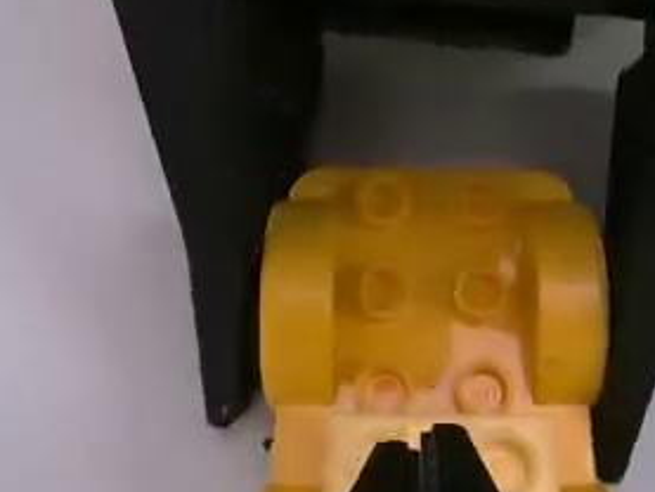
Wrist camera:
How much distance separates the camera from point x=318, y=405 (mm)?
Somewhere near 143 millimeters.
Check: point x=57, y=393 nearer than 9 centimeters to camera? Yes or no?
No
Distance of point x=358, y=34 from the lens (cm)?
Roughly 19.3 centimeters.
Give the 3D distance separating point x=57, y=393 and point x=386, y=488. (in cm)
Straight line: 11.0 centimeters.
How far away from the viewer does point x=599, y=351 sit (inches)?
Roughly 5.6 inches.
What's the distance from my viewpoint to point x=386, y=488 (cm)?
Approximately 8.1 centimeters.
